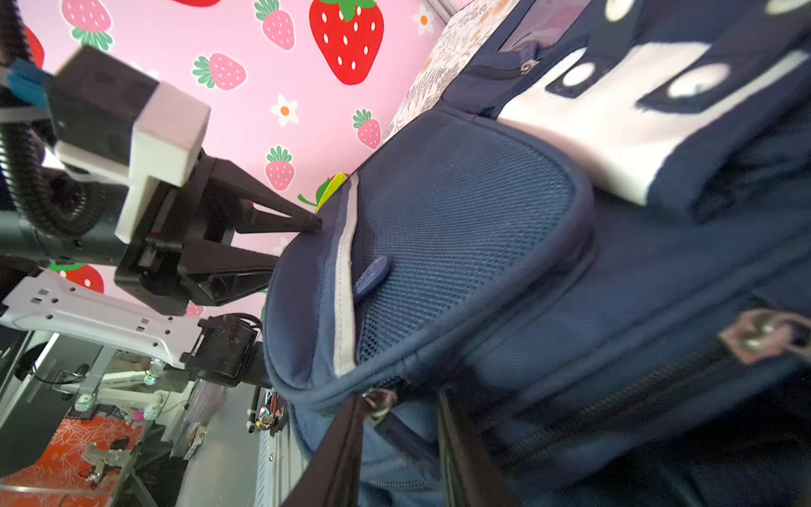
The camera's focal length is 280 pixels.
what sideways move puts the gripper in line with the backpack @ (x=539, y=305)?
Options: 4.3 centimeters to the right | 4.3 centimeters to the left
4.3 centimeters to the right
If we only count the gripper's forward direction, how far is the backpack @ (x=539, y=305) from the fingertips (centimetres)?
0.7 centimeters
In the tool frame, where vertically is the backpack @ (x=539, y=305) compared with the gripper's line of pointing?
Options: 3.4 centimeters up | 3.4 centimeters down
3.4 centimeters up
